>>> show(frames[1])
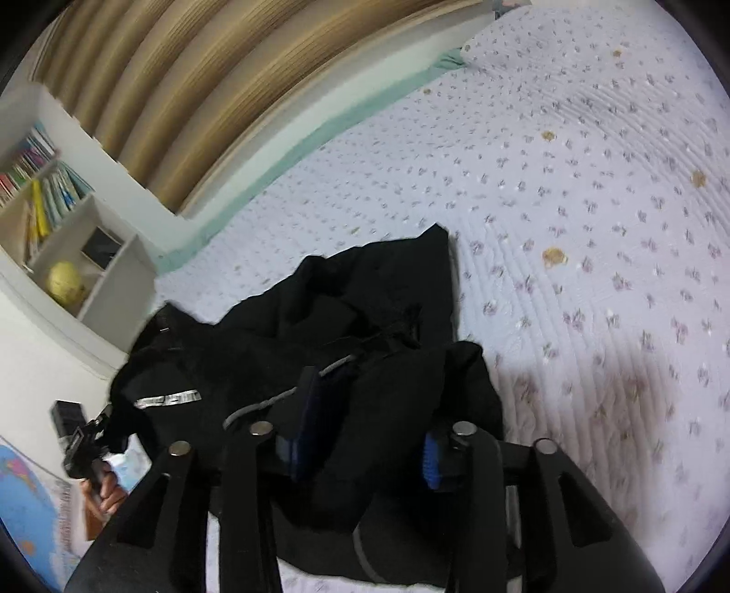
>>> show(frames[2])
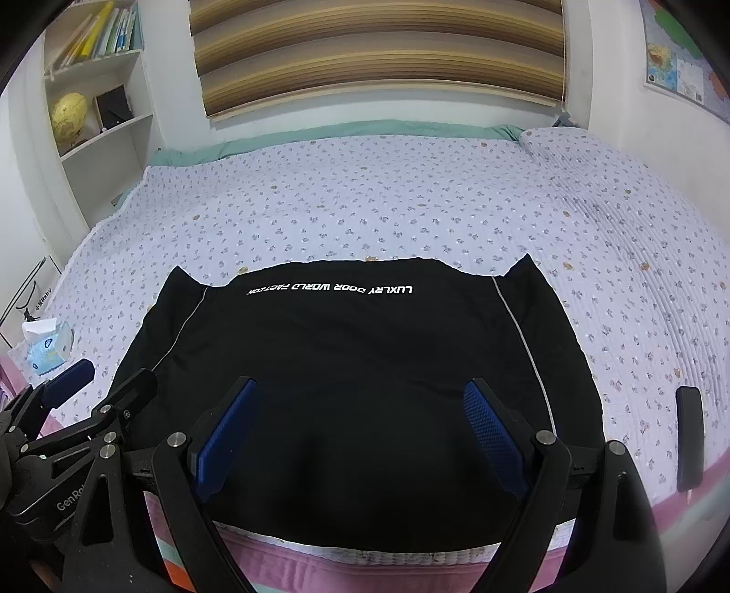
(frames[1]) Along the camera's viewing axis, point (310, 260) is 12 in out.
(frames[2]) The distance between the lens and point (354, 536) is 5 in.
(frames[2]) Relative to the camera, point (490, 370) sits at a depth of 9 in.
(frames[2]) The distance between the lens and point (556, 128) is 25 in.
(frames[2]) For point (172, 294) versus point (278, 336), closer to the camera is point (278, 336).
